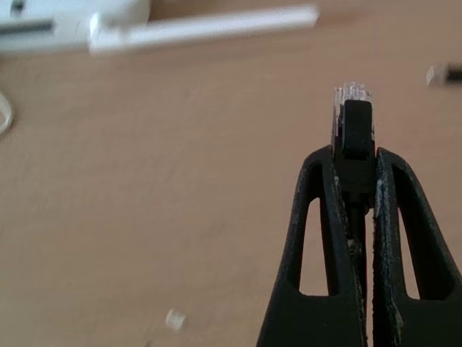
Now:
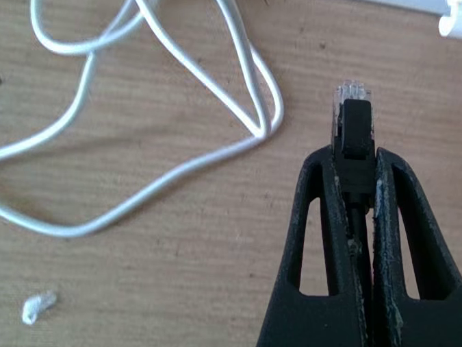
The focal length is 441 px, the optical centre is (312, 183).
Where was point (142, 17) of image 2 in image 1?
out of view
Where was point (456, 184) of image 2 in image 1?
[117, 130]
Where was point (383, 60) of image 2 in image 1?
[72, 76]
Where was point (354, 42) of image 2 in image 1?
[54, 72]
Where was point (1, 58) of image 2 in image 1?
out of view
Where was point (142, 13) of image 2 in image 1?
out of view
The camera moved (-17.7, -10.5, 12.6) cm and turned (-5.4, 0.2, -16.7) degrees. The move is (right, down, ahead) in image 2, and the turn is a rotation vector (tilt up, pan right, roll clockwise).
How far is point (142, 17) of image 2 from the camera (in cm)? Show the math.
Match in image 1: out of view, so can't triangulate
Depth ≈ 16.3 cm
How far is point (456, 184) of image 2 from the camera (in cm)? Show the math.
Match in image 1: (117, 130)
Lens distortion: small
Without the rotation = (117, 130) rotated by (5.4, -0.2, 16.7) degrees = (141, 32)
Disparity in x = 141 - 456 = -315 px
Pixels from centre = 141 - 312 = -171 px
Depth = (focal length × move right - pixels from centre × move ahead) / disparity = (441 × (-17.7) - (-171) × 12.6) / (-315) = (-7805.7 - (-2154.6)) / (-315) = -5651.1 / (-315) = 17.9 cm
